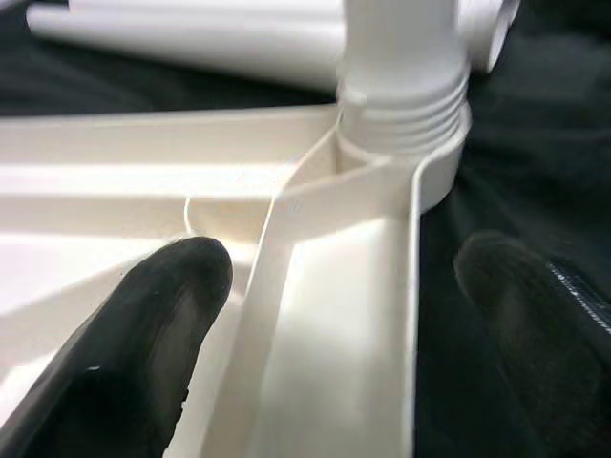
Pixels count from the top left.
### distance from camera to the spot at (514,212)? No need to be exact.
Close to 18 cm.

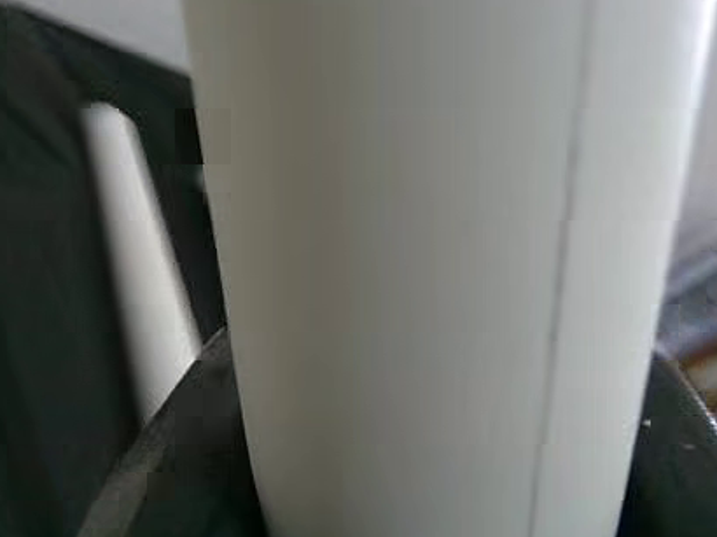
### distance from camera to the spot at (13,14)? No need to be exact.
Close to 45 cm.

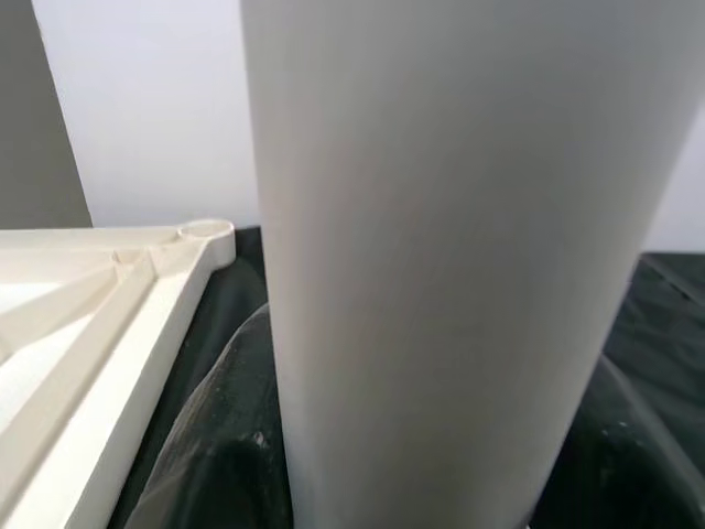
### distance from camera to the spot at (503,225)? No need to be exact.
Close to 5 cm.

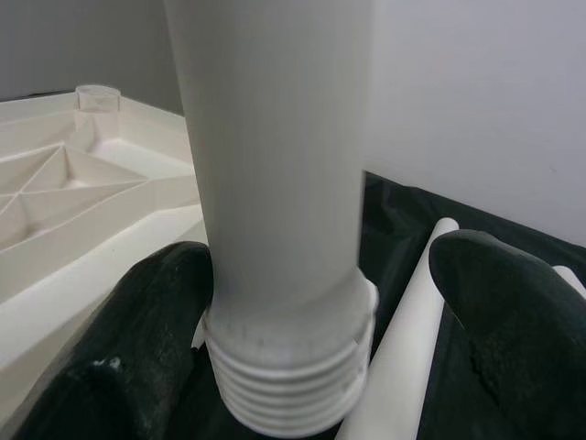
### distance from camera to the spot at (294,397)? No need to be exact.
Close to 9 cm.

